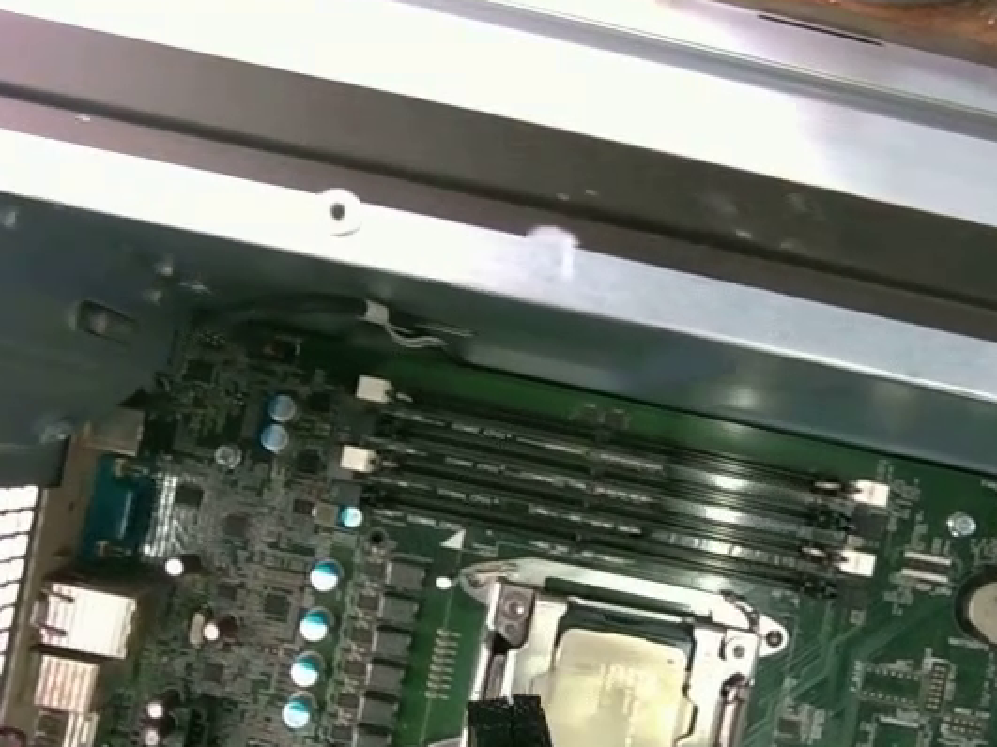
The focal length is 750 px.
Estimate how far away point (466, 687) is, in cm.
22.6
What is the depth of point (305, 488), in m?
0.23
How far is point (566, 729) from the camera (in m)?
0.22
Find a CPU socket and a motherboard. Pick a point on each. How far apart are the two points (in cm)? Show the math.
CPU socket: pixel (639, 667), depth ~ 22.1 cm
Motherboard: pixel (376, 535), depth ~ 22.6 cm
Difference in the image plane ~ 8.7 cm
Depth difference = 22.6 - 22.1 = 0.5 cm
Straight-line distance = sqrt(difference in the image plane**2 + depth difference**2) = sqrt(8.7**2 + 0.5**2) = 8.7 cm
